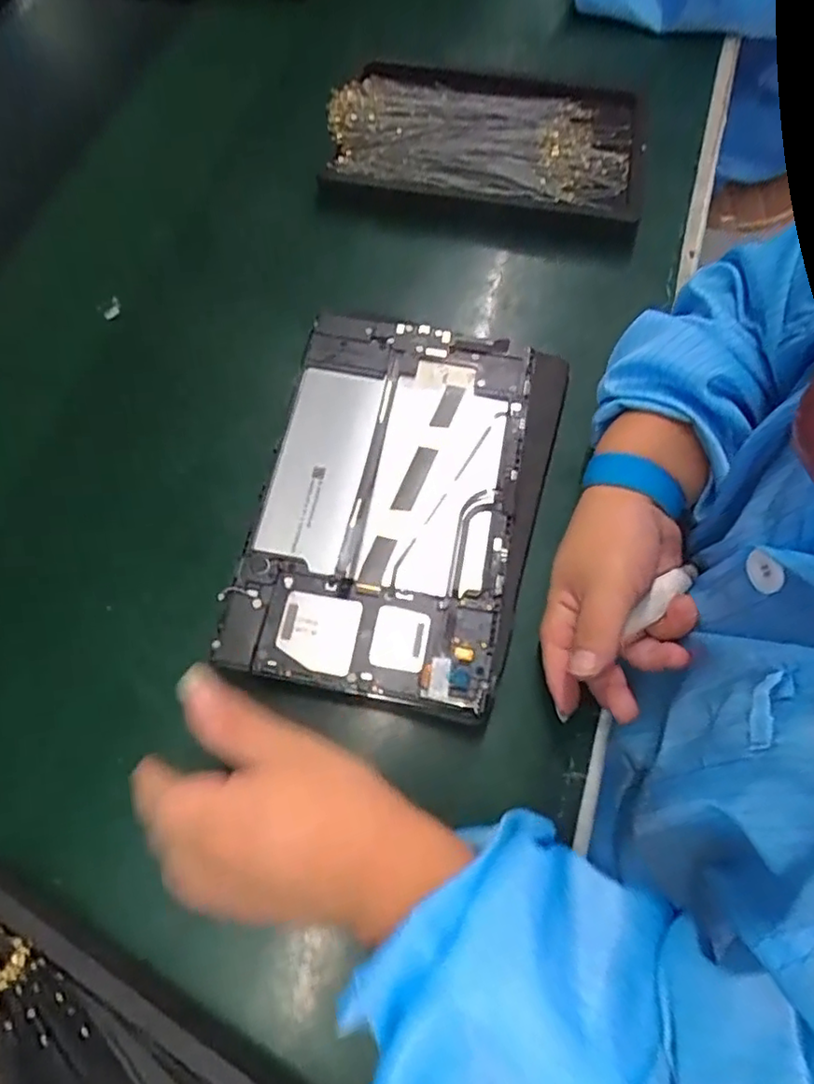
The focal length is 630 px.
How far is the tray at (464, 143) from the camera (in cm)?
48.3
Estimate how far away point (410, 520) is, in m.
0.365
